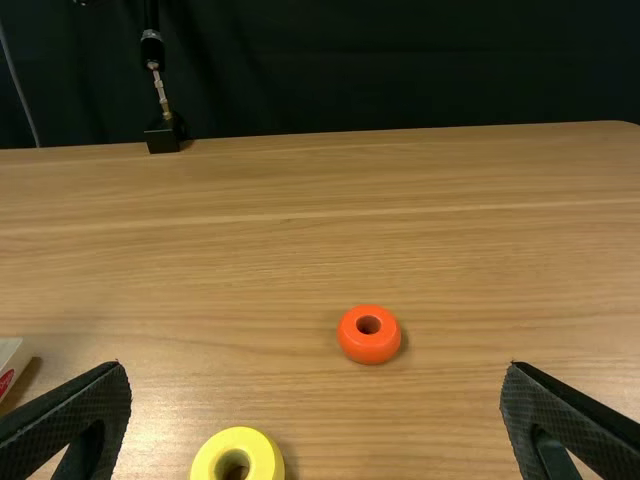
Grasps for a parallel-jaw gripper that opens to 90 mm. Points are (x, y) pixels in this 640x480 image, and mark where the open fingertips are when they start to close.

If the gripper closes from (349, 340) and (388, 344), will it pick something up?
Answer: No

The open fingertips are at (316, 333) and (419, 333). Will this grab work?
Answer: Yes

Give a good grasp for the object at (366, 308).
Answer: [[323, 338], [414, 346]]

